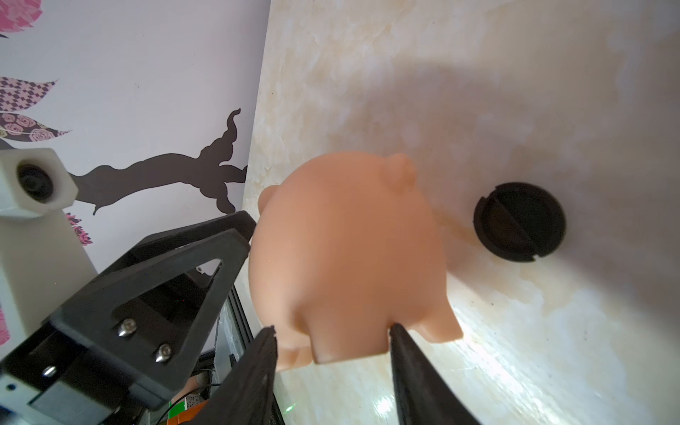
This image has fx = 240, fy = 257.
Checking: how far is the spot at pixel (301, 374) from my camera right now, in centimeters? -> 28.1 cm
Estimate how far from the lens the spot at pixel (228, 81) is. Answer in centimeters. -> 40.6 cm
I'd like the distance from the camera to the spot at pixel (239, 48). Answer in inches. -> 15.5 in
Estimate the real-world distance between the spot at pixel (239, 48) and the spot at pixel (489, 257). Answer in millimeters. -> 446 mm
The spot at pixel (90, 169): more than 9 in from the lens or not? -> Yes
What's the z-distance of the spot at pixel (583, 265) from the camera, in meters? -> 0.099 m
